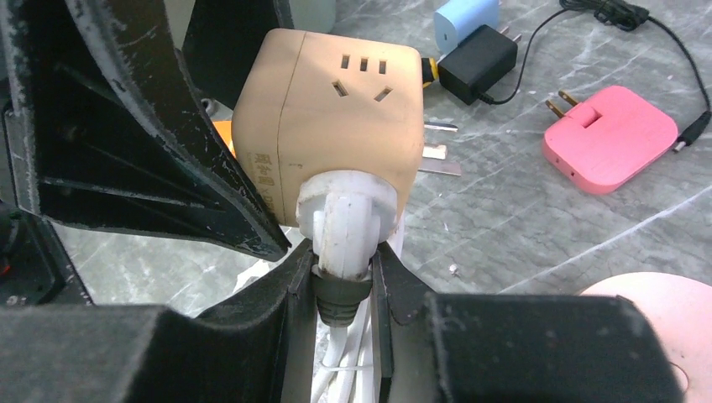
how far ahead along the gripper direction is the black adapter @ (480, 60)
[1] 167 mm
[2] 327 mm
1

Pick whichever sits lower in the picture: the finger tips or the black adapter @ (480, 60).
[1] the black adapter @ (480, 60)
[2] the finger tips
2

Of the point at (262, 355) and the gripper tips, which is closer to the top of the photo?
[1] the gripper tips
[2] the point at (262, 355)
1

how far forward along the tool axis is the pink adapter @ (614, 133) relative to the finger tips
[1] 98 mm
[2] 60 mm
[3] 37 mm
1

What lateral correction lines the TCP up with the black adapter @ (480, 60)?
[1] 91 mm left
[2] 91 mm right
2

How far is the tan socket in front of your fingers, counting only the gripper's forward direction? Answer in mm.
6 mm

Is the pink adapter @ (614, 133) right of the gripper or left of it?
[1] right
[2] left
1

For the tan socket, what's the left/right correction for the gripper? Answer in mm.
4 mm left

